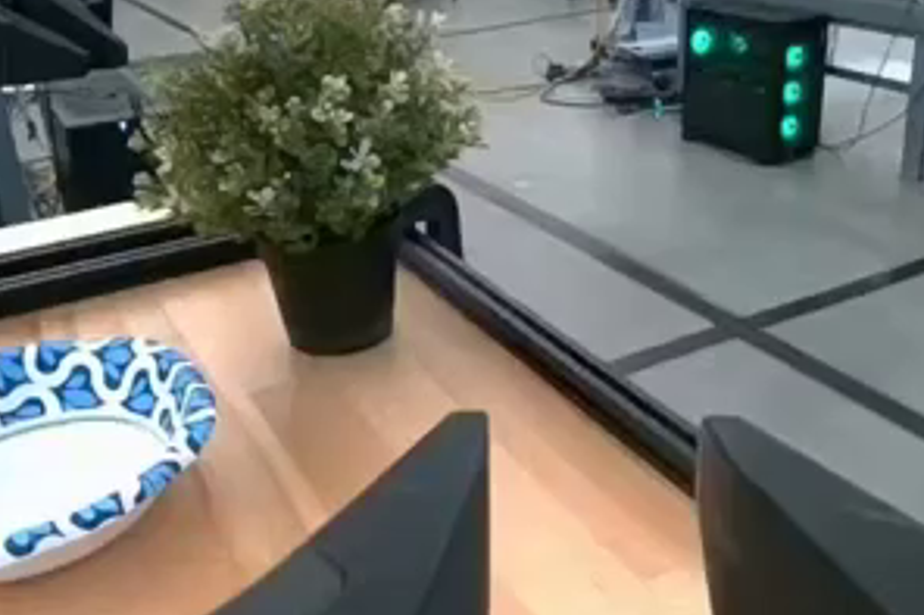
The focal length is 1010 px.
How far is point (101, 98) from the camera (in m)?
2.558
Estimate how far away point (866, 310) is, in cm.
261.5
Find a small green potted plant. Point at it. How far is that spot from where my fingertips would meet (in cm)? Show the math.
Where the fingertips would meet: pixel (585, 483), depth ≈ 10.9 cm
Small green potted plant: pixel (307, 126), depth ≈ 50.9 cm
Ahead = object depth - fingertip depth = 50.9 - 10.9 = 40.0 cm
Right of the fingertips ≈ -10.1 cm
Down from the fingertips ≈ -11.2 cm
Straight-line distance = √(ahead² + right² + down²) = √(40.0² + (-10.1)² + (-11.2)²) = 42.7 cm
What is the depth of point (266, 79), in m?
0.518
